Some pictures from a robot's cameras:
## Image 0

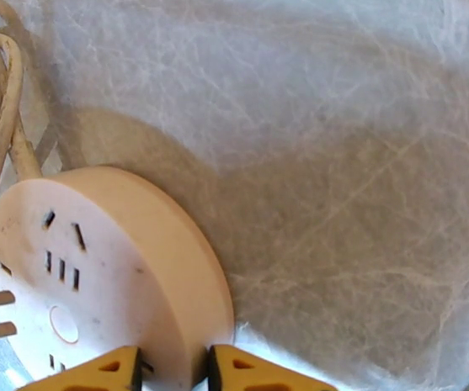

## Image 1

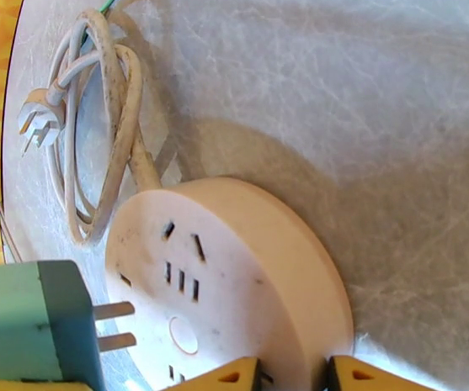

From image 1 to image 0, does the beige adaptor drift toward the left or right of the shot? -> Left.
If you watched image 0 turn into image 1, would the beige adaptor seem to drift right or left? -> Right.
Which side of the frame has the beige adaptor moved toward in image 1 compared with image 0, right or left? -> Right.
